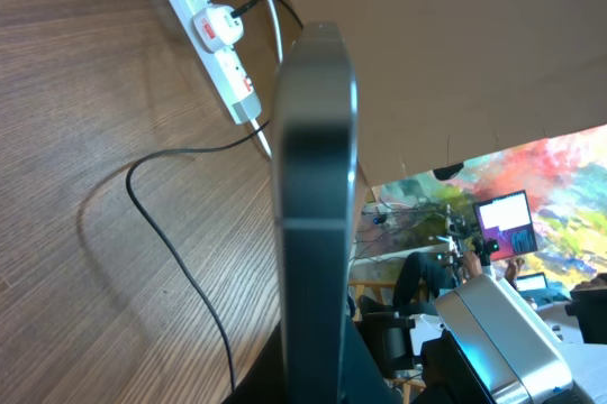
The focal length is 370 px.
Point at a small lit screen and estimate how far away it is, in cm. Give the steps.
Position in the image: (506, 222)
Edge pixels: (481, 232), (531, 220)
Apparent size = sqrt((531 - 481)^2 + (232 - 220)^2) = 51 px
Physical size: about 32.8 cm
Distance from the camera = focal length * physical size / apparent size = 370 * 32.8 / 51 = 238.0 cm
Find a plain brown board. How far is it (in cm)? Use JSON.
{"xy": [499, 67], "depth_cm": 75.1}
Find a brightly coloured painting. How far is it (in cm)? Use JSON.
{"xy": [600, 178], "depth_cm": 219.5}
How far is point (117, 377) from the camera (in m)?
0.300
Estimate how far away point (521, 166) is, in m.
2.266
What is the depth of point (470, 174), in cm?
236.2
